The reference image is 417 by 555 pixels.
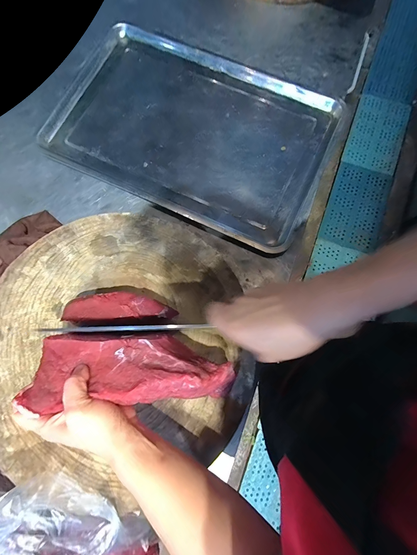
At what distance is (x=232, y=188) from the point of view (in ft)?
1.72

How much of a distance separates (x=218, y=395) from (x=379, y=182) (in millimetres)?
1576

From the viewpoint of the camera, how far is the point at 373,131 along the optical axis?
143.7 cm

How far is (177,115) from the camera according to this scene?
0.56 metres

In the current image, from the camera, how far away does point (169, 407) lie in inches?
13.36

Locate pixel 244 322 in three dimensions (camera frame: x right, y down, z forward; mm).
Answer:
(33, 41, 225)

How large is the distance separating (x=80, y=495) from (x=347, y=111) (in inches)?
75.21

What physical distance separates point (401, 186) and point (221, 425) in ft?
5.48

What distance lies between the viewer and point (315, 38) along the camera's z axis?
1.951ft

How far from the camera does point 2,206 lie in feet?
1.71

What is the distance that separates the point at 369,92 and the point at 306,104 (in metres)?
1.36

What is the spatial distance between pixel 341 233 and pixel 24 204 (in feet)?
4.48

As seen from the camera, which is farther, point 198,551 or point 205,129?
point 205,129

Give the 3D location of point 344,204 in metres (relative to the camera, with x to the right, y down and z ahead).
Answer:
(0.750, -0.402, 1.363)

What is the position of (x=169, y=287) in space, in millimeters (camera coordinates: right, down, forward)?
(-59, 15, 374)

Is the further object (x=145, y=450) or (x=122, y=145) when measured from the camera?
(x=122, y=145)

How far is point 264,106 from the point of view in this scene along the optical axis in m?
0.56

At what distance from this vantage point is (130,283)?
376mm

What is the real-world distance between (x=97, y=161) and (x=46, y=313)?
348 millimetres

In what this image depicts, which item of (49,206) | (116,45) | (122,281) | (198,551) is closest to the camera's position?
(198,551)

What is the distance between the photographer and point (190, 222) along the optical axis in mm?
498

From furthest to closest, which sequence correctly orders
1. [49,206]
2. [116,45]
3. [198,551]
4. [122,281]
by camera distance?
[116,45] → [49,206] → [122,281] → [198,551]

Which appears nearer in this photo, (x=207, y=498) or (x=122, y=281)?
(x=207, y=498)
